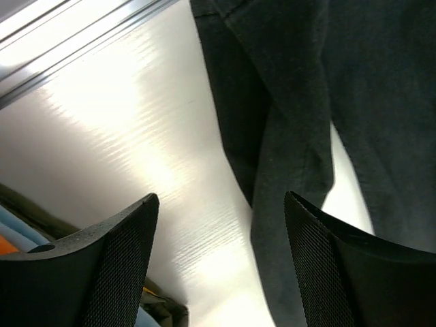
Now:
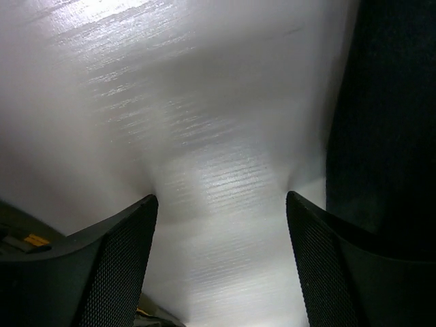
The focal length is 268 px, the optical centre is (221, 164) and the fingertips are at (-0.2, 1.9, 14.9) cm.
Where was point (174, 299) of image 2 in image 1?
[173, 280]
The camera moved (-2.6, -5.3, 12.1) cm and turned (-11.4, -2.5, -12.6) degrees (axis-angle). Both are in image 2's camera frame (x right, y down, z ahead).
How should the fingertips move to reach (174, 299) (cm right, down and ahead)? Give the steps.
In image 1: (173, 280)
Lens distortion: small
Without the rotation = (173, 280) rotated by (11.4, 2.5, 12.6) degrees = (170, 210)
Disparity in y = 210 - 299 = -89 px
Pixels from centre = 210 - 164 = 46 px
Depth = (focal length * move down - pixels from centre * move ahead) / disparity = (268 * (-5.3) - 46 * 12.1) / (-89) = (-1420.4 - 556.6) / (-89) = -1977 / (-89) = 22.2 cm
Right of the camera ≈ -4.0 cm
Down from the camera ≈ 11.3 cm
Offset = (right, down, depth) - fingertips = (-4.0, 11.3, 22.2) - (-0.2, 1.9, 14.9) = (-3.8, 9.4, 7.3) cm
If I closed now, would that point be between the fingertips? no
